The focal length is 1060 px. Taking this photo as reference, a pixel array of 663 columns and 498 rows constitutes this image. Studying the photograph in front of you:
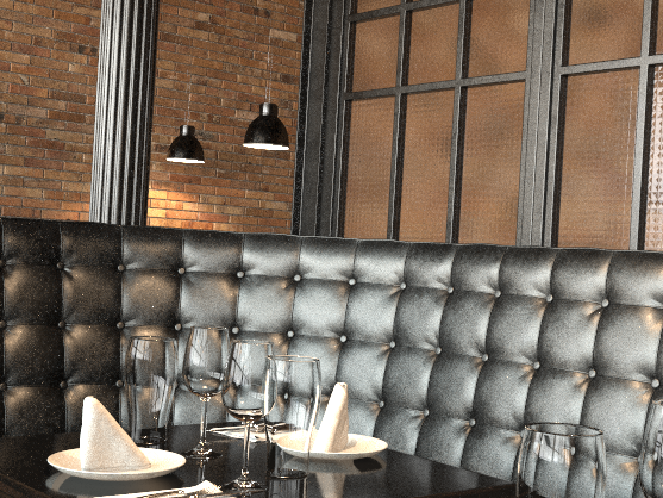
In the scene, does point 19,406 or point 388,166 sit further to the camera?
point 388,166

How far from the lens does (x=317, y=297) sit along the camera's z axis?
3.21m

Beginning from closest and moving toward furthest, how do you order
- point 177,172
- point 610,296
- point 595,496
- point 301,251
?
1. point 595,496
2. point 610,296
3. point 301,251
4. point 177,172

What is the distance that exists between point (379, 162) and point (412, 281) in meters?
0.98

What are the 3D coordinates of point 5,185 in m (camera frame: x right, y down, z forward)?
(-2.29, -0.45, 7.63)

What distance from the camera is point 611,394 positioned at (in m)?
2.42

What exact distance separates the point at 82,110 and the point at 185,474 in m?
6.44

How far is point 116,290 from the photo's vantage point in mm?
3215

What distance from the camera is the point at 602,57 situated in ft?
10.3

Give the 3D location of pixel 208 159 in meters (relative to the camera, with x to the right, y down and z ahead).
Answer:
(-0.99, -0.73, 8.63)

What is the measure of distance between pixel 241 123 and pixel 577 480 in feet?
25.5

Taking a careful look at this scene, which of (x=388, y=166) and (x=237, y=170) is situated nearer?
(x=388, y=166)

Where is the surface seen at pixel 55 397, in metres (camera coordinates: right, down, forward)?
(-0.79, 0.42, 3.07)

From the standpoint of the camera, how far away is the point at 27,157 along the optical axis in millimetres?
7716

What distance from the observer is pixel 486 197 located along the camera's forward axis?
349cm

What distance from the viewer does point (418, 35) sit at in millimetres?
3797

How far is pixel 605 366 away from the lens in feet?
8.08

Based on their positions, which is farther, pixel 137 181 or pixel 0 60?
pixel 0 60

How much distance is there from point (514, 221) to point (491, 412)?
34.4 inches

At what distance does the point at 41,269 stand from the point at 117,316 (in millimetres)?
261

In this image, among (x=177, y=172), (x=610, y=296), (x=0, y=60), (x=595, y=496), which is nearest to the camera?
(x=595, y=496)

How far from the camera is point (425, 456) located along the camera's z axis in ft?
9.32

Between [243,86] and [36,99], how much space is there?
69.2 inches
